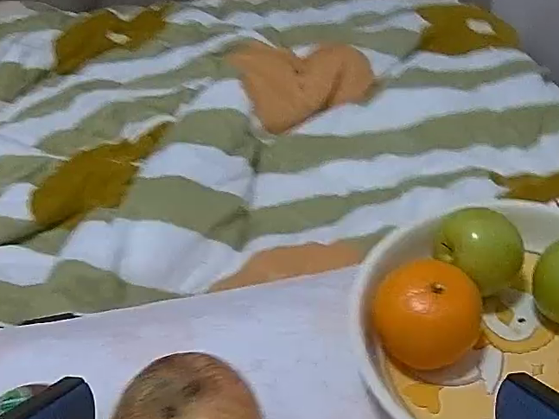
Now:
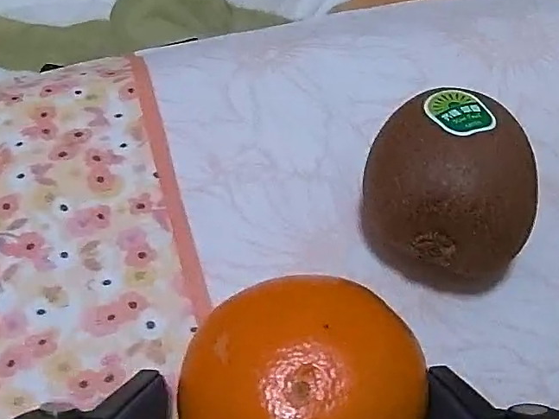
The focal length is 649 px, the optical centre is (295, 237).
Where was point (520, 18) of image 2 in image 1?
[185, 323]
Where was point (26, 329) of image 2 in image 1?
out of view
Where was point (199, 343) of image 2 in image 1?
out of view
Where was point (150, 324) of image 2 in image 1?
out of view
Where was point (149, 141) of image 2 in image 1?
out of view
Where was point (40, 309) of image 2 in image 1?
out of view
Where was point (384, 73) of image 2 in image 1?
[56, 367]
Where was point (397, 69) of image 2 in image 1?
[65, 365]
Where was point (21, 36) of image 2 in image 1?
out of view
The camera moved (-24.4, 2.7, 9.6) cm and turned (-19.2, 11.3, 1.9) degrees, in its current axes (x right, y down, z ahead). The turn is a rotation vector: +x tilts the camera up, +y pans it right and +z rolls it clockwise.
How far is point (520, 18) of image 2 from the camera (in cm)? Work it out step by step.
In image 1: (185, 323)
Lens distortion: too large to triangulate
Depth by eye ~ 26.8 cm
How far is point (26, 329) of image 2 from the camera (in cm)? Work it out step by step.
In image 1: out of view, so can't triangulate
Depth by eye ~ 17.5 cm
